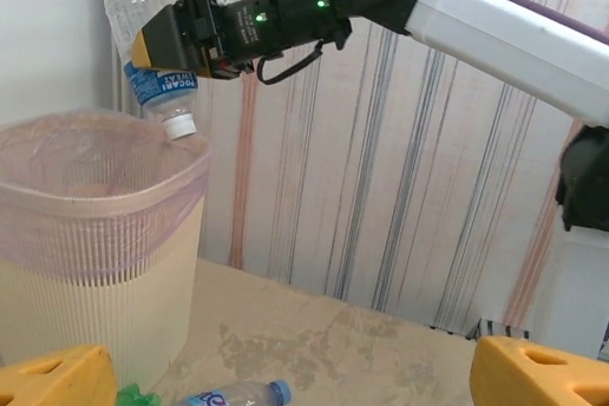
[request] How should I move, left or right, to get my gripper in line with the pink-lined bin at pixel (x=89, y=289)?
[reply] Left.
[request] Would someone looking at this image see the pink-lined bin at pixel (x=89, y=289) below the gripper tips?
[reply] No.
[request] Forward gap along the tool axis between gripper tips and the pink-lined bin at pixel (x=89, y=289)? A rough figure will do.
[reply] The pink-lined bin at pixel (x=89, y=289): 30 cm.
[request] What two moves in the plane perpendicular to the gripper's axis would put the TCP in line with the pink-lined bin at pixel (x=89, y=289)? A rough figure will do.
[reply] It's 20 cm to the left and 22 cm down.
